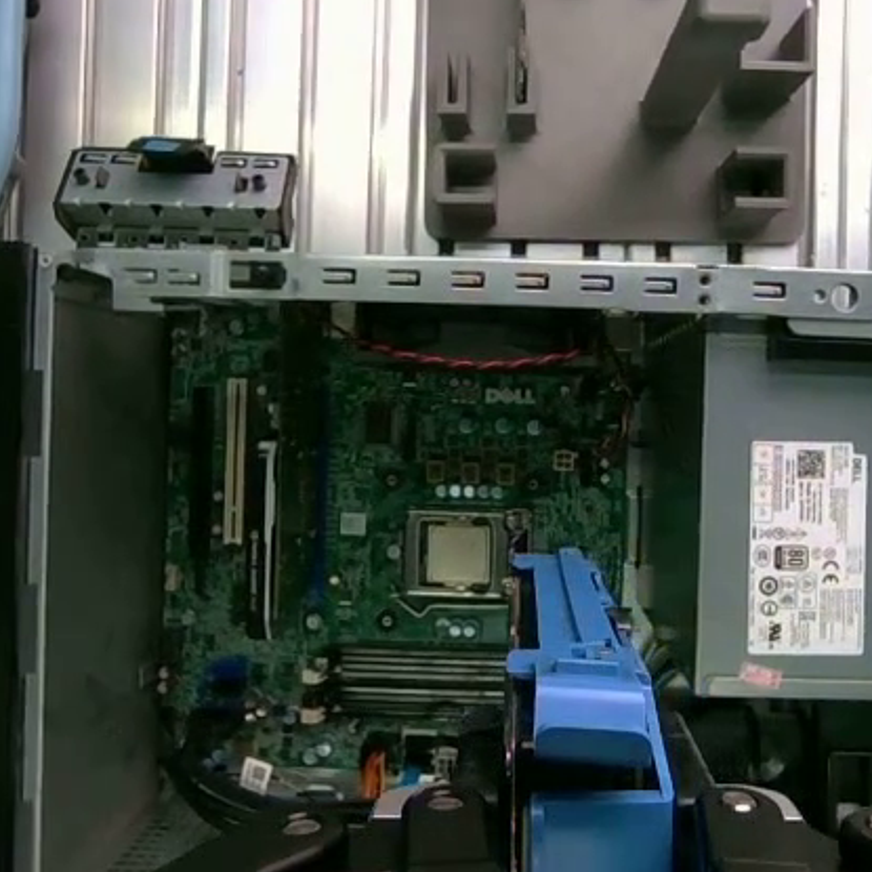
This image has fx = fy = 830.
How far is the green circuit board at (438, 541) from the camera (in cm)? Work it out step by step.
True size ≈ 24.2 cm
Opposite edges: (167, 537), (625, 545)
Apparent size = √((625 - 167)² + (545 - 537)²) = 458 px
Distance from the camera = focal length × true size / apparent size = 830 × 24.2 / 458 = 43.9 cm
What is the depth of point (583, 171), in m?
0.45
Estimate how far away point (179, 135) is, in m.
0.46
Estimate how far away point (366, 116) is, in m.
0.46
